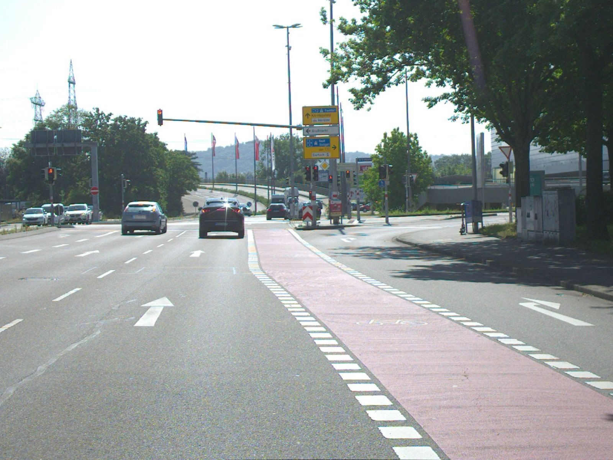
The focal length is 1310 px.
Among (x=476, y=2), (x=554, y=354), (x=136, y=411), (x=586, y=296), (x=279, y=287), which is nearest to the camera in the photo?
(x=136, y=411)

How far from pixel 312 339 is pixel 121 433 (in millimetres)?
6120

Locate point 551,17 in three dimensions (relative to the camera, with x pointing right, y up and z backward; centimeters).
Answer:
(552, 476, -2955)

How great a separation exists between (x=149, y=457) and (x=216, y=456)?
1.34 ft

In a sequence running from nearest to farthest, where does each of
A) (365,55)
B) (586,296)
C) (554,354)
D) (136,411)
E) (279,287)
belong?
(136,411)
(554,354)
(586,296)
(279,287)
(365,55)

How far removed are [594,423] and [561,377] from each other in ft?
7.84

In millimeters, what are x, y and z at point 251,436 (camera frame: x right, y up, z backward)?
(-360, -1338, -8572)

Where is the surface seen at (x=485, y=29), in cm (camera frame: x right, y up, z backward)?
(472, 526, -3455)

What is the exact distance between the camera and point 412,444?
329 inches

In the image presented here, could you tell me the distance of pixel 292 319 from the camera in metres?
17.1

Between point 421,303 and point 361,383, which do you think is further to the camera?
point 421,303

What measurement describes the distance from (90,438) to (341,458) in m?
1.71

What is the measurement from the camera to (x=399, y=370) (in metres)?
11.9

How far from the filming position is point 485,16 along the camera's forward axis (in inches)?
1332

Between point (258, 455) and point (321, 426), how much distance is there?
1.08 metres

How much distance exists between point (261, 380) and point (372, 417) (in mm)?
2058

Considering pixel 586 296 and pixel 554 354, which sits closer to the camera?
pixel 554 354

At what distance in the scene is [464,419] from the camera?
371 inches

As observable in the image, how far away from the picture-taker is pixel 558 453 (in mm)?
7974

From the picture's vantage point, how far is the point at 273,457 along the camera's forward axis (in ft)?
26.0

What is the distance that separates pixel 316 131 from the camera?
6996 centimetres

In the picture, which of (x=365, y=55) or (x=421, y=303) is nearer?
(x=421, y=303)

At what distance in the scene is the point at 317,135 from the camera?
70.0 m
